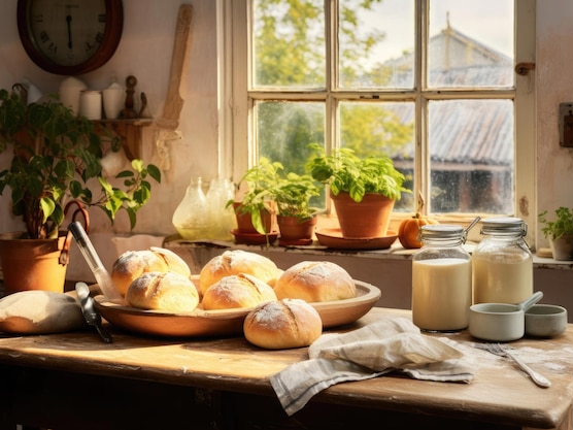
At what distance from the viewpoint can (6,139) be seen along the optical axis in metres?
3.44

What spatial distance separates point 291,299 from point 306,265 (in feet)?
0.61

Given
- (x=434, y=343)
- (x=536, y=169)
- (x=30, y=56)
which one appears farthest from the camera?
(x=30, y=56)

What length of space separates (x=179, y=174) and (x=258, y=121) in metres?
0.36

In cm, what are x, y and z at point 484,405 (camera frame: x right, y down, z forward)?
(33, 32, 155)

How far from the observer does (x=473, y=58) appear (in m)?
3.17

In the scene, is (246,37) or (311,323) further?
(246,37)

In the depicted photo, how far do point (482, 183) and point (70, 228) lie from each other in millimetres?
1541

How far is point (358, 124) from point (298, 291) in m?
1.38

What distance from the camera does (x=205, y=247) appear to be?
337 cm

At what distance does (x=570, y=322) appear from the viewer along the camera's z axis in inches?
116

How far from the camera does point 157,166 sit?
3.56m

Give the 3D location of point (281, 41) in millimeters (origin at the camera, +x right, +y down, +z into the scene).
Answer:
(-17, -641, 3438)

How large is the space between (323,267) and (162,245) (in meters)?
1.44

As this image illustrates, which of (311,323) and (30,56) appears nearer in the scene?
(311,323)

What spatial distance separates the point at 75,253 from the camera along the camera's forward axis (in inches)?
148

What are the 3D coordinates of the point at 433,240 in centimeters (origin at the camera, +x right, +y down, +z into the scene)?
(32, 6, 204)

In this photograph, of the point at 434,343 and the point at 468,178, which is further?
the point at 468,178

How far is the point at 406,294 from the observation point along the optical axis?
321 cm

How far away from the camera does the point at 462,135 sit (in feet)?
10.6

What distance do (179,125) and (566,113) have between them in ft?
4.61

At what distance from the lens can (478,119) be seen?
10.5 ft

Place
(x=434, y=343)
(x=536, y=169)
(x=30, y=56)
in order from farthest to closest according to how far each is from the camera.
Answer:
(x=30, y=56)
(x=536, y=169)
(x=434, y=343)
